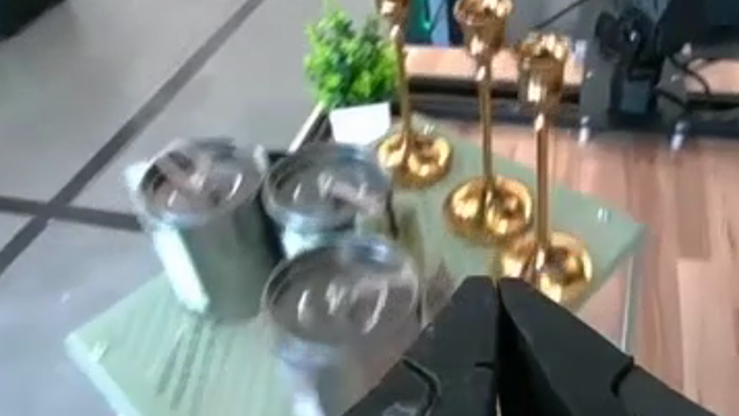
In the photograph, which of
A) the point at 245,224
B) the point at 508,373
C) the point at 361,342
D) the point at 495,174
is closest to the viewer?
the point at 508,373

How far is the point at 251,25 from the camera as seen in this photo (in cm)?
312.8

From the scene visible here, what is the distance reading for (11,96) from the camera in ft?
9.505

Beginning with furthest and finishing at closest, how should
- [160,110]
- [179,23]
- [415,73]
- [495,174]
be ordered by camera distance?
[179,23]
[160,110]
[415,73]
[495,174]

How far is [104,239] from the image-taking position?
2146mm

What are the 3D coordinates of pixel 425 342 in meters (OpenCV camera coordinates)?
(0.007, 0.016, 0.082)

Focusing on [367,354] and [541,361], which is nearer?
[541,361]

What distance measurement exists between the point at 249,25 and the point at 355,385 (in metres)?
3.004

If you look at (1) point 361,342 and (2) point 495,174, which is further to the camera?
(2) point 495,174

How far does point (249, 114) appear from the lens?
2564 millimetres

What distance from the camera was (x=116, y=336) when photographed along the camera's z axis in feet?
1.452

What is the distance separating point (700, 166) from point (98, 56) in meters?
2.885

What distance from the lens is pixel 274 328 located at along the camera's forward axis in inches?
12.35

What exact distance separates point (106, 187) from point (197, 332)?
206.3cm

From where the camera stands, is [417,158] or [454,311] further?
[417,158]

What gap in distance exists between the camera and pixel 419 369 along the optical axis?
0.244ft

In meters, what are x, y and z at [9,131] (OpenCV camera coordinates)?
(-1.360, -0.291, 2.687)

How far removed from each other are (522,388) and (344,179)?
31.0cm

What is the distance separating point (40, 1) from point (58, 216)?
1.678 m

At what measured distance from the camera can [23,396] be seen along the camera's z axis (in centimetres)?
173.7

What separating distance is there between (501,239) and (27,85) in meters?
2.955

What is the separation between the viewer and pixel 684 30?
0.672 meters

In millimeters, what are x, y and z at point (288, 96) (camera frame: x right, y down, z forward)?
(-305, -431, 2633)
